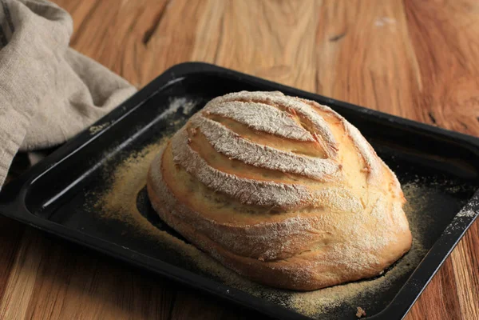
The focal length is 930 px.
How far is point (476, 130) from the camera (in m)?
1.04
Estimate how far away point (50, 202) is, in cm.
89.4
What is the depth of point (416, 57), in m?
1.18
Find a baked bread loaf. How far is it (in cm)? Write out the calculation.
Position in the image: (281, 192)
Opposite edges: (161, 149), (410, 238)
Size in the image = √((410 − 161)² + (238 − 149)²) = 264 px
Actual size ≈ 23.0 cm
Distance = focal length × actual size / size in the image = 930 × 23.0 / 264 = 81.0 cm
